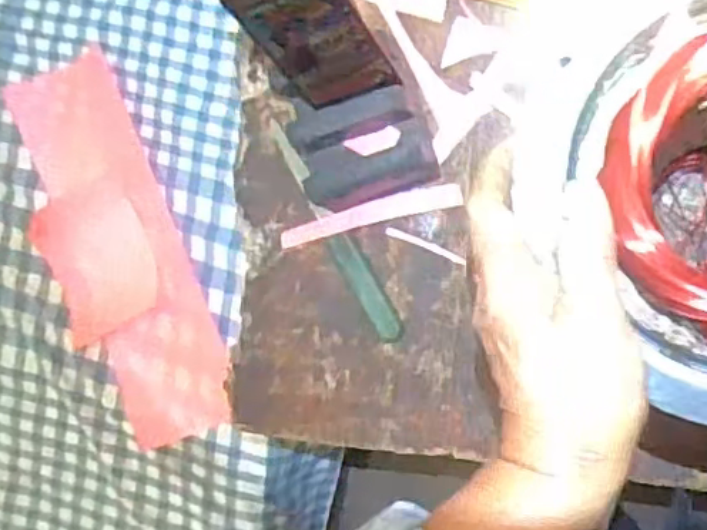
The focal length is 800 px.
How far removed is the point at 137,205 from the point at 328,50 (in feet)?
1.507

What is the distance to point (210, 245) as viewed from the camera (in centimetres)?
99.6

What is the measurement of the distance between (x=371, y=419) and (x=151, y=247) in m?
0.405

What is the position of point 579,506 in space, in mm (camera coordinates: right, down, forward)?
(88, 93, 293)

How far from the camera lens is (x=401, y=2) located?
69.9 cm

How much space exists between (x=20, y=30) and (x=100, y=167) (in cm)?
20.3

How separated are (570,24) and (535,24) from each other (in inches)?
1.22

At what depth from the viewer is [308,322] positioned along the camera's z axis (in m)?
0.747

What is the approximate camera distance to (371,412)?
0.731 m

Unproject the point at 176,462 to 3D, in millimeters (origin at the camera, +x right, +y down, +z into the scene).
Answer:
(-208, 245, 1031)

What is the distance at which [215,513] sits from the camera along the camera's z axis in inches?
39.58

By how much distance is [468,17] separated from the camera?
0.688 m

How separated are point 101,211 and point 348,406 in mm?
438

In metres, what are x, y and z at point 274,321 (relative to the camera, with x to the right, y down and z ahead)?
(-0.066, 0.053, 0.757)

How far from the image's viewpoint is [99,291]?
3.373ft

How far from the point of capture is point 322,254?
2.421 feet

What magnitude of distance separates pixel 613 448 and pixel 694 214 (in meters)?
0.392

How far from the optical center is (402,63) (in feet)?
2.312
